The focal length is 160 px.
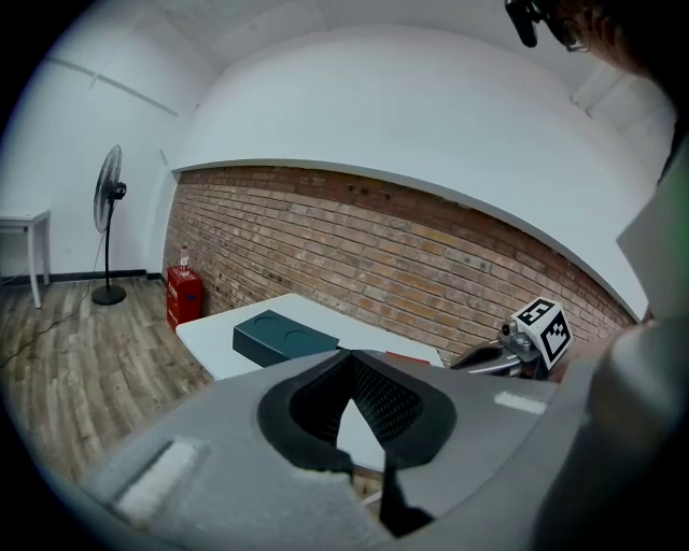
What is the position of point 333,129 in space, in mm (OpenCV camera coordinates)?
(-61, -690, 627)

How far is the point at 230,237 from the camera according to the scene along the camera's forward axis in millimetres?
993

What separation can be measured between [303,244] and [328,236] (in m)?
0.152

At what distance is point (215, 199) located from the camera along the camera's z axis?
1.045 m

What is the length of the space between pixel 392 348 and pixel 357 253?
451 mm

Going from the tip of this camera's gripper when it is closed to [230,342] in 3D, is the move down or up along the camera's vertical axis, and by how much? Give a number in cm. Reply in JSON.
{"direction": "down", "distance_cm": 12.8}

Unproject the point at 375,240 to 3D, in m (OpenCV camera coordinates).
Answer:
(0.137, -0.155, 0.747)

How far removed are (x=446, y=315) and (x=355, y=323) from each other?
0.427 meters

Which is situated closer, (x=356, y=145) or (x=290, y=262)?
(x=356, y=145)

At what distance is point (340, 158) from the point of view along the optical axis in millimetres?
628

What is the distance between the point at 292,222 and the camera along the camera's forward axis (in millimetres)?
856

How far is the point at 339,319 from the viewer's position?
0.740m

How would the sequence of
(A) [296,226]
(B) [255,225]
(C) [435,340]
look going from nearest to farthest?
(C) [435,340] < (A) [296,226] < (B) [255,225]

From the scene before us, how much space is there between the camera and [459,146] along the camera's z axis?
1.612 ft

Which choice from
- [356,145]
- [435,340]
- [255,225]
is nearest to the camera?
[356,145]

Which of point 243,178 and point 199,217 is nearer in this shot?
point 243,178

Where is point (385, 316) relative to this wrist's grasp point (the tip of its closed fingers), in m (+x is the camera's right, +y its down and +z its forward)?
(0.182, 0.154, 0.636)

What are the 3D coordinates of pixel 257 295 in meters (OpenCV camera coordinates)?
(-0.551, 0.138, 0.939)

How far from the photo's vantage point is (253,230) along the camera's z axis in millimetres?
933

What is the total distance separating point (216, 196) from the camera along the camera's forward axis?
3.419 feet

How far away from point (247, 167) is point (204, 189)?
59.9 cm

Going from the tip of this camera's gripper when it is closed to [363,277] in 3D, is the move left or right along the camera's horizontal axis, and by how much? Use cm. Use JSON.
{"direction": "right", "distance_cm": 7.4}

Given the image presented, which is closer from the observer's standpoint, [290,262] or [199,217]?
[290,262]

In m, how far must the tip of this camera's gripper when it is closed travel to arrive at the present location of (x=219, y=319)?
0.512

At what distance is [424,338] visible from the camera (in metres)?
0.701

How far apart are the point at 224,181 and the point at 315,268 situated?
1.101 metres

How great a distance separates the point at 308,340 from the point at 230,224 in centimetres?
107.8
